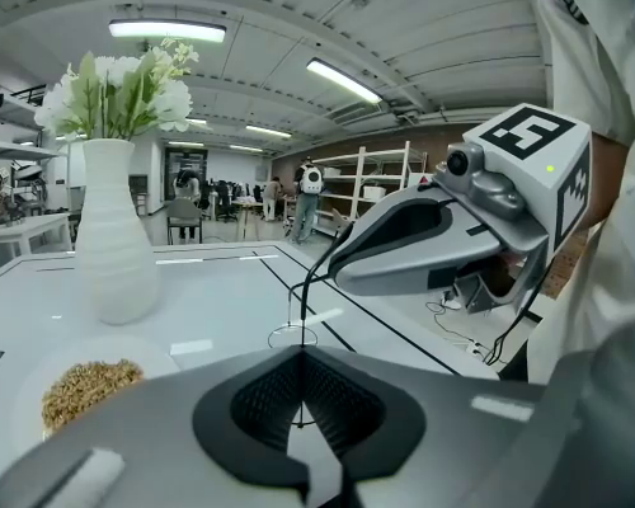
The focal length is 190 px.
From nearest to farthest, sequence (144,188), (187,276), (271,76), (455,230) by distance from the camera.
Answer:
(455,230), (187,276), (271,76), (144,188)

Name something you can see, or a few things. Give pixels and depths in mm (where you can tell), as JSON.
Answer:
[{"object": "thin black wire-framed glasses", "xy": [291, 337]}, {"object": "white desk", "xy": [217, 292], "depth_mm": 270}]

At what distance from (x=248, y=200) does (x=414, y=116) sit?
11.088ft

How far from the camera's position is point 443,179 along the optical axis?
0.134 meters

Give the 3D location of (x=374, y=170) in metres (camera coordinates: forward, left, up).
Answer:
(3.935, -1.255, 1.814)

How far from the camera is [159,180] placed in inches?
167.27

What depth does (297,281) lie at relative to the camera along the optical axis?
0.352 m

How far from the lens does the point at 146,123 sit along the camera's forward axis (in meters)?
0.128

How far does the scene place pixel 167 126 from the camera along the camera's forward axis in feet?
0.490

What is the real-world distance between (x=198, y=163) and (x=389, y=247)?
6.309m

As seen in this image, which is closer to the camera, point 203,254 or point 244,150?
point 203,254

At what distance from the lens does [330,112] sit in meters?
3.548

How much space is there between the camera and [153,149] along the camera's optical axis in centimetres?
371.4

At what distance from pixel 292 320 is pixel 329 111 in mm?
4687

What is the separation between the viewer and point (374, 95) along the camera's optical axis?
229.9 cm

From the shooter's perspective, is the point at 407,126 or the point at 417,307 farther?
the point at 407,126

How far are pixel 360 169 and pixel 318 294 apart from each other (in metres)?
3.698

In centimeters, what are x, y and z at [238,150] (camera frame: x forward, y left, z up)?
(483.5, 225.8, 301.9)
